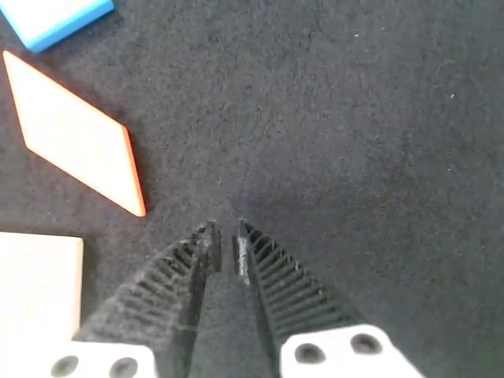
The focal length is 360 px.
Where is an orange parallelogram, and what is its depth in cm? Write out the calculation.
Pixel: (67, 131)
Opposite edges: (54, 164), (92, 106)
Size in the image = sqrt((92 - 54)**2 + (164 - 106)**2) = 69 px
True size ~ 2.6 cm
Depth = focal length * true size / size in the image = 360 * 2.6 / 69 = 13.6 cm
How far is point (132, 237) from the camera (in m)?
0.15
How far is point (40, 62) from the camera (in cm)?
13.8
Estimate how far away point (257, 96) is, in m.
0.15
